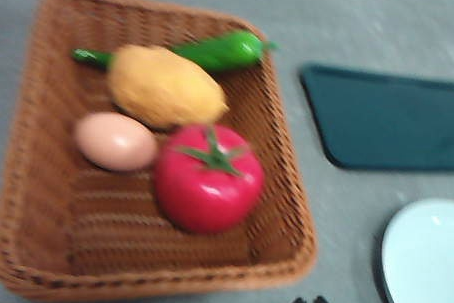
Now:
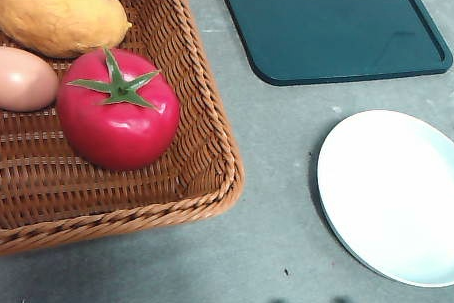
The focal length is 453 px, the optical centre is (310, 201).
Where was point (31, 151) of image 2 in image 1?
[119, 208]
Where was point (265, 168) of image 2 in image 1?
[330, 246]
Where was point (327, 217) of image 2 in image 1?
[390, 301]
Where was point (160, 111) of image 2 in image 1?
[248, 181]
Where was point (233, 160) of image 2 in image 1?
[309, 233]
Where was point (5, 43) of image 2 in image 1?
[114, 112]
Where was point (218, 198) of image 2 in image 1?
[290, 267]
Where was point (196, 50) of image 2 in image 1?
[283, 132]
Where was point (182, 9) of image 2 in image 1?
[274, 97]
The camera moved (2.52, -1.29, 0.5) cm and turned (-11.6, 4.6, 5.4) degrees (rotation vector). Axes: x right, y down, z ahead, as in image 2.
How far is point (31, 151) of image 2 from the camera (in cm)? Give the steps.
Same point in image 1: (119, 208)
Lens distortion: small
With the camera's turn undone = (119, 208) rotated by (11.6, -4.6, -5.4) degrees = (69, 135)
Parallax in x = 69 − 31 = 38 px
Pixels from centre = 69 − 310 = -241 px
Depth = (focal length × move right − pixels from centre × move ahead) ÷ parallax = (453 × 2.52 − (-241) × 0.5) ÷ 38 = (1141.56 − (-120.5)) ÷ 38 = 1262.06 ÷ 38 = 33.2 cm
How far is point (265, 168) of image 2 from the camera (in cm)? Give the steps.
Same point in image 1: (330, 246)
Lens distortion: small
With the camera's turn undone = (330, 246) rotated by (11.6, -4.6, -5.4) degrees = (293, 154)
Parallax in x = 293 − 265 = 28 px
Pixels from centre = 293 − 310 = -17 px
Depth = (focal length × move right − pixels from centre × move ahead) ÷ parallax = (453 × 2.52 − (-17) × 0.5) ÷ 28 = (1141.56 − (-8.5)) ÷ 28 = 1150.06 ÷ 28 = 41.1 cm
